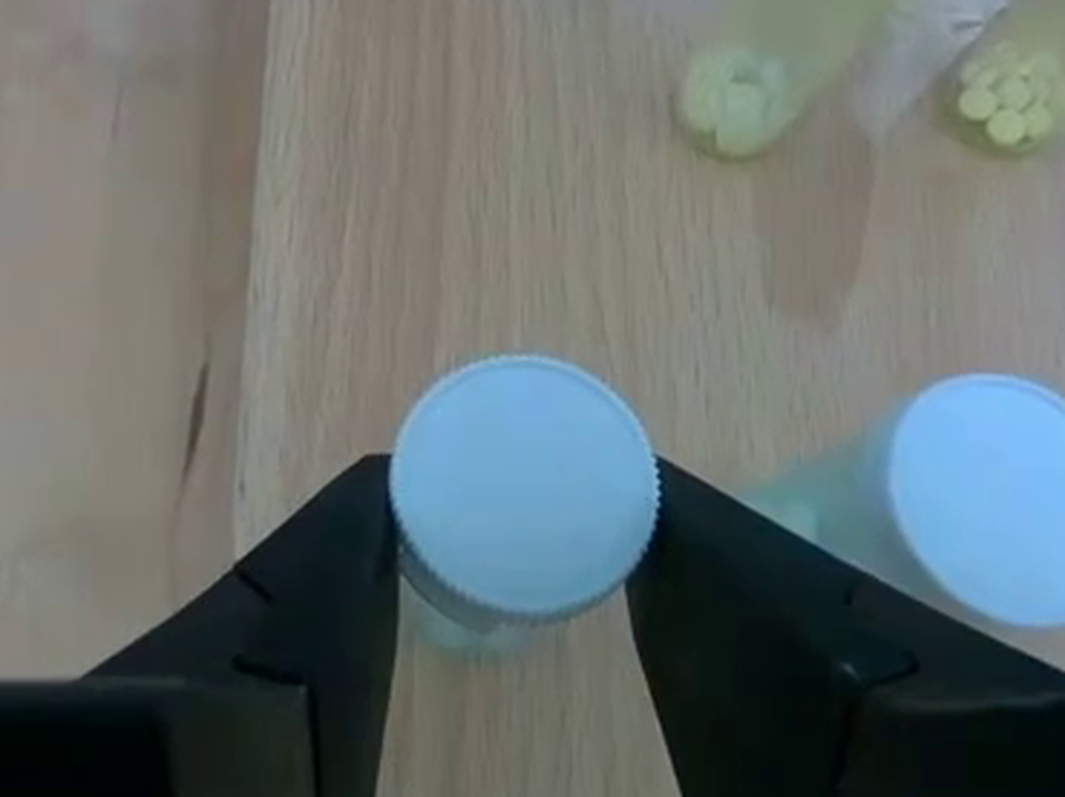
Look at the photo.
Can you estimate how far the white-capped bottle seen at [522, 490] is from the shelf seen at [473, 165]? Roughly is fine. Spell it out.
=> Ninety-four millimetres.
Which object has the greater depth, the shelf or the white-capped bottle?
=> The shelf.
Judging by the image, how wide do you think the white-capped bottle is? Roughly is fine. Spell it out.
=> Twenty-six millimetres.
